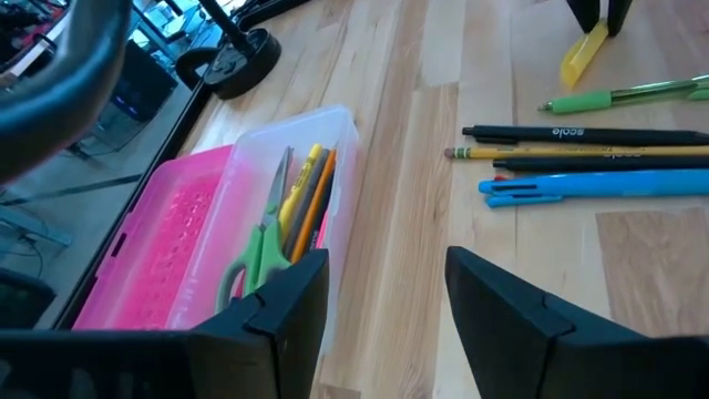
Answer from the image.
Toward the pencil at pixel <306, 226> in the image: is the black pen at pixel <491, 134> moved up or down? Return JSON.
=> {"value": "down"}
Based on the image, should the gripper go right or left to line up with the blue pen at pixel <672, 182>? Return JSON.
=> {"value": "right"}
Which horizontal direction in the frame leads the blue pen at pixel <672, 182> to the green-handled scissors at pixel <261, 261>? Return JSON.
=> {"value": "left"}
